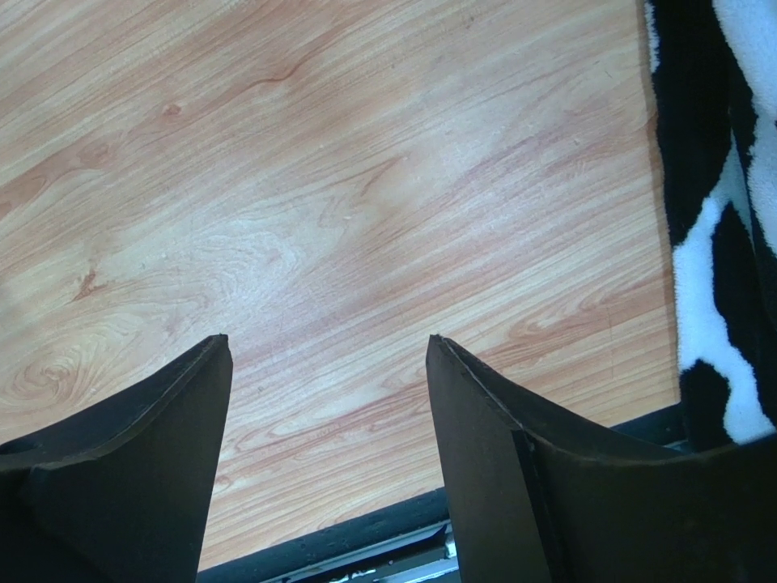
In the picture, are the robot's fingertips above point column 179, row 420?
Yes.

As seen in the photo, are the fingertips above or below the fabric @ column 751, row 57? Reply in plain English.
The fingertips appear below the fabric @ column 751, row 57 in the photo.

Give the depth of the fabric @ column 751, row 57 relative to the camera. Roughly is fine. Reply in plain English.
The camera's distance to the fabric comes out to 0.19 metres.

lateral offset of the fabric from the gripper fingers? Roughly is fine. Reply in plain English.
Laterally, the fabric lies away from the gripper tips by 0.16 metres to the right.

